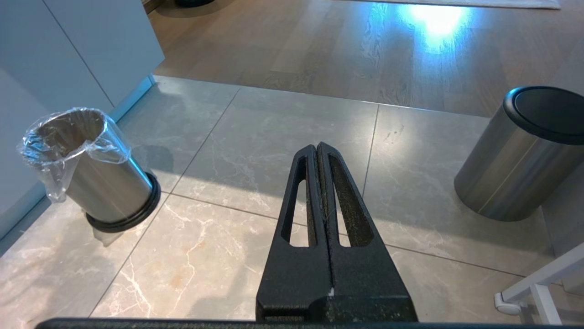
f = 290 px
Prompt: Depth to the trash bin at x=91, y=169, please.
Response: roughly 69.7 centimeters

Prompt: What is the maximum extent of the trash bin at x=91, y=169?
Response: roughly 36.6 centimeters

